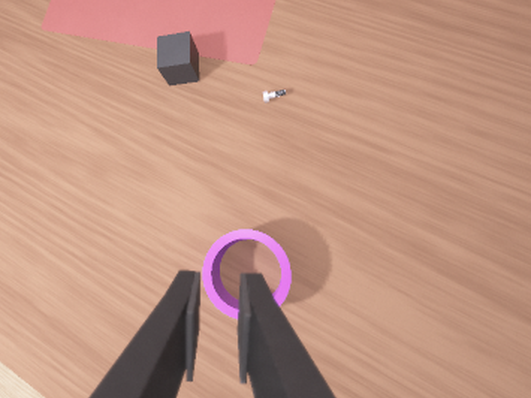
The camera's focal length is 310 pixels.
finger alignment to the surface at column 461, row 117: right by 10.8 inches / up by 2.7 inches
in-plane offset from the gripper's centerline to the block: left by 2.3 inches / up by 5.5 inches
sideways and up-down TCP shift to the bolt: right by 2.4 inches / up by 3.8 inches
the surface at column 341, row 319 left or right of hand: right
